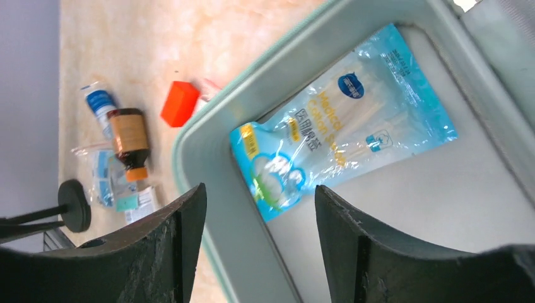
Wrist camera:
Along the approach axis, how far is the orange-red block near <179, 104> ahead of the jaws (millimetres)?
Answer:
around 166 millimetres
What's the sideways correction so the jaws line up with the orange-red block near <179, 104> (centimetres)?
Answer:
9.8 centimetres to the left
